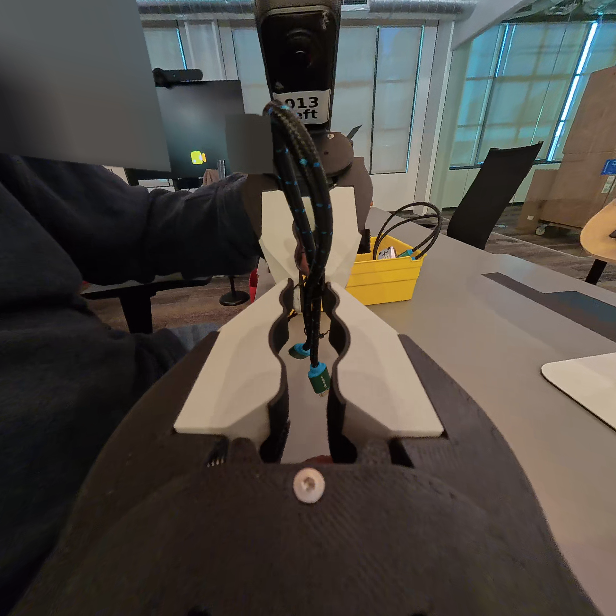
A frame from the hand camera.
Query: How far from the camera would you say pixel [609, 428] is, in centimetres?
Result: I'd estimate 27.6cm.
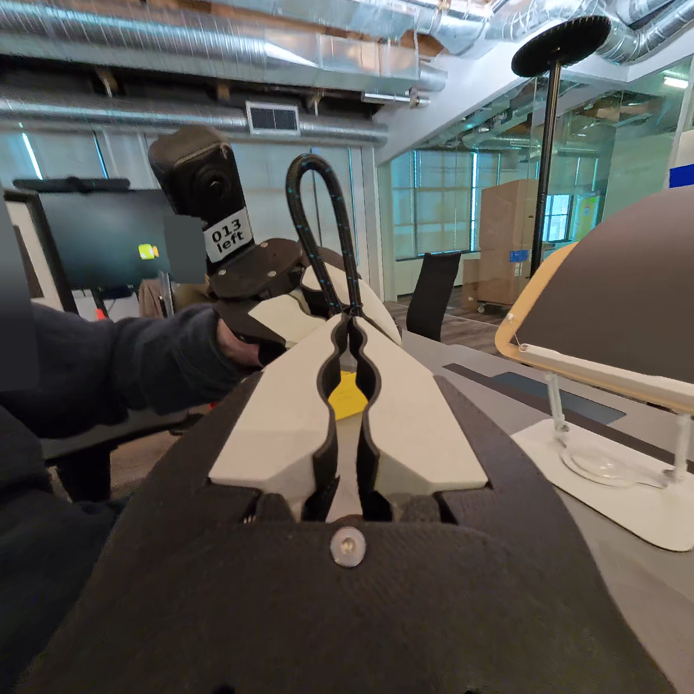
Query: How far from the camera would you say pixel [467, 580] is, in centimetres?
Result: I'd estimate 4.6cm.
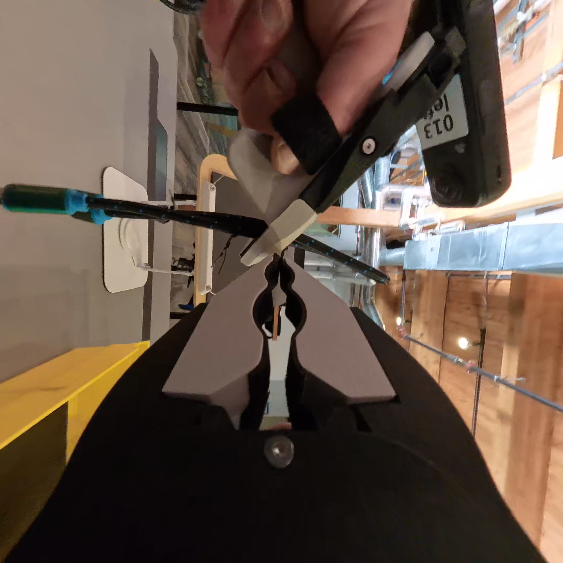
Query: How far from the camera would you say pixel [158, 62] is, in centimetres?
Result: I'd estimate 61.2cm.
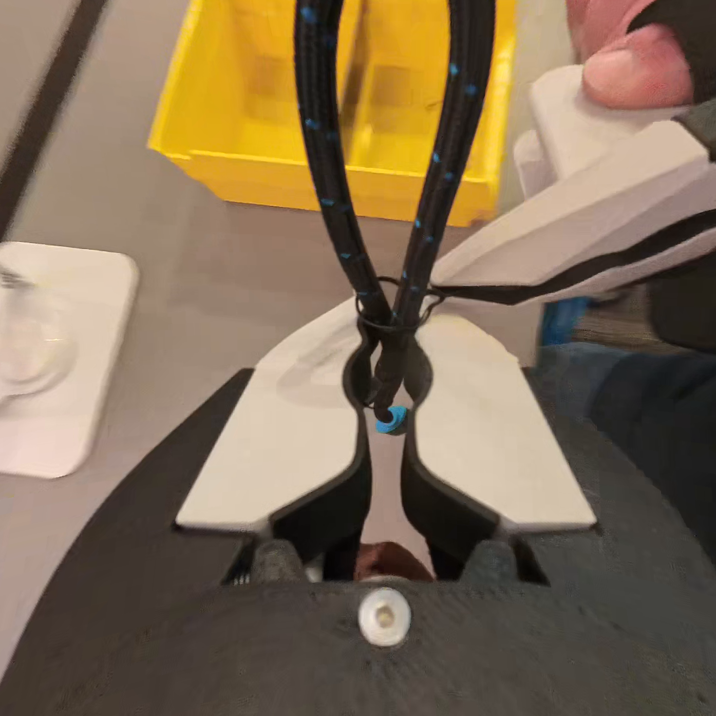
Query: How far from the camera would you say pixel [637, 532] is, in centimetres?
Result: I'd estimate 6.0cm.
